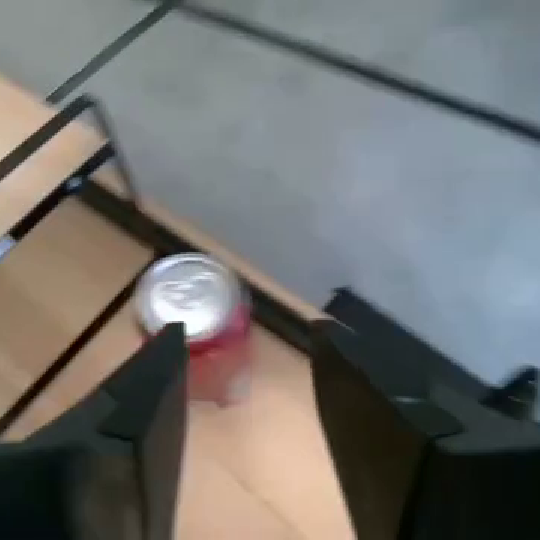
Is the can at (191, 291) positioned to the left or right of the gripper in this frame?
Easy: left.
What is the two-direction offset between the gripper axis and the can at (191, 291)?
The gripper should go 0.6 inches left and 1.9 inches down.
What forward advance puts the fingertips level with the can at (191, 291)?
5.8 inches forward.
